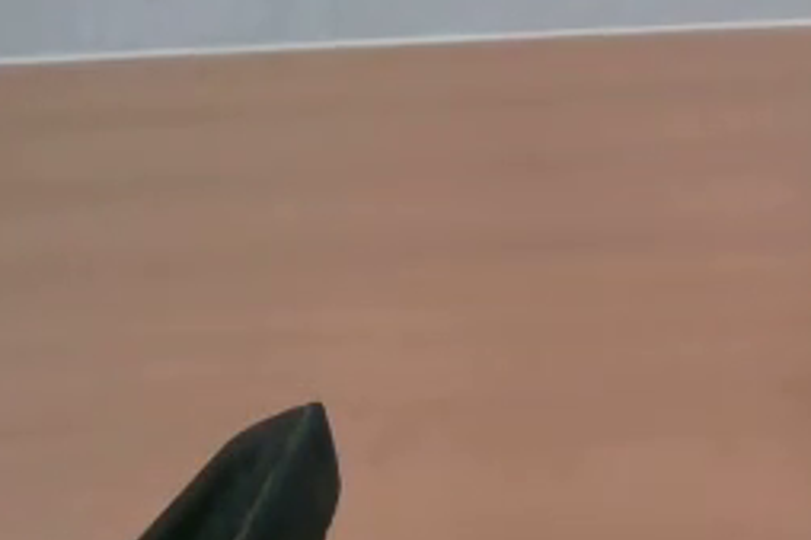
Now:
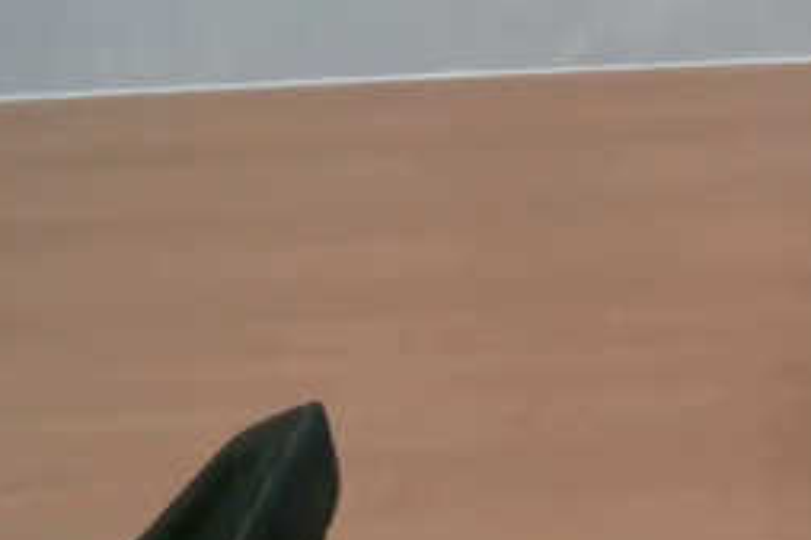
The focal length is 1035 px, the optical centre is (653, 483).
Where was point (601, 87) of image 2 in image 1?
[600, 51]
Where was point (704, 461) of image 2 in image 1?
[705, 412]
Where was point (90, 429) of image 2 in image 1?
[70, 383]
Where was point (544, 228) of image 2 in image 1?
[540, 185]
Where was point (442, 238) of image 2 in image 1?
[435, 195]
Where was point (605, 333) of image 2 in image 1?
[602, 287]
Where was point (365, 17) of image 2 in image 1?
out of view
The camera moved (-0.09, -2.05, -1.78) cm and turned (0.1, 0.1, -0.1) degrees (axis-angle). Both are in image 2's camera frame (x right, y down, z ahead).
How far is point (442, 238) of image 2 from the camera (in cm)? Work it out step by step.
Same point in image 1: (435, 195)
Lens distortion: small
With the camera's turn undone = (435, 195) rotated by (-0.1, -0.1, 0.1) degrees = (434, 196)
Parallax in y = 196 - 238 = -42 px
Pixels from centre = 196 - 483 = -287 px
Depth = (focal length * move down - pixels from centre * move ahead) / parallax = (1035 * (-2.05) - (-287) * (-1.78)) / (-42) = (-2121.75 - 510.86) / (-42) = -2632.61 / (-42) = 62.7 cm
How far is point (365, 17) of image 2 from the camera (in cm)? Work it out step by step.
Same point in image 1: out of view, so can't triangulate
Estimated depth: about 79.0 cm
